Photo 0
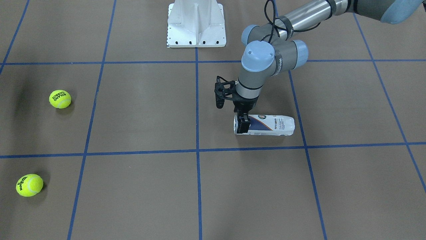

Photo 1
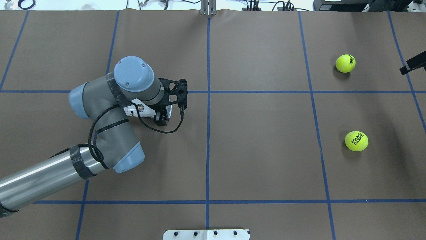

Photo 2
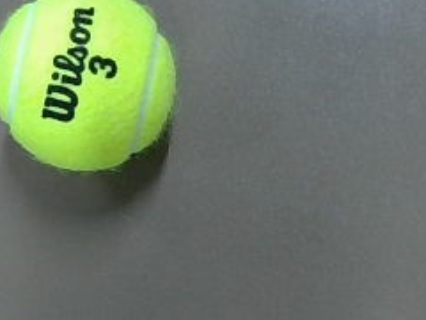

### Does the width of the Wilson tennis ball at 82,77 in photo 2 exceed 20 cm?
No

